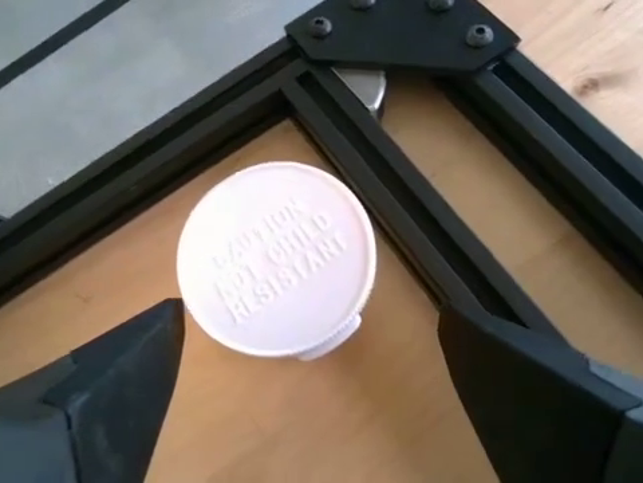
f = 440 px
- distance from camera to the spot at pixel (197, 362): 6.1 inches
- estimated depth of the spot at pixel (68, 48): 46.6 inches
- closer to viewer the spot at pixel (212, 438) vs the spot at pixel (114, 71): the spot at pixel (212, 438)
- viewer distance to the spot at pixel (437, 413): 5.7 inches
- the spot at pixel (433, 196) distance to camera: 5.7 inches
